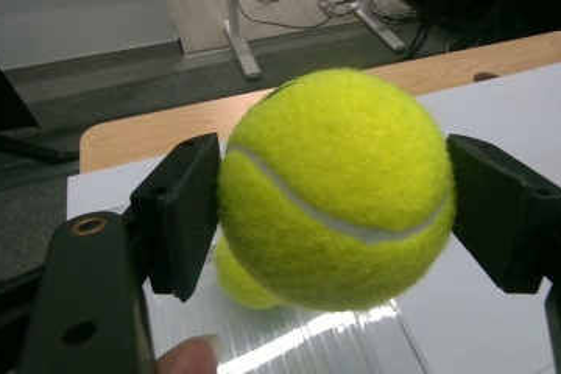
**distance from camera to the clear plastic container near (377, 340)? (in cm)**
24.6 cm

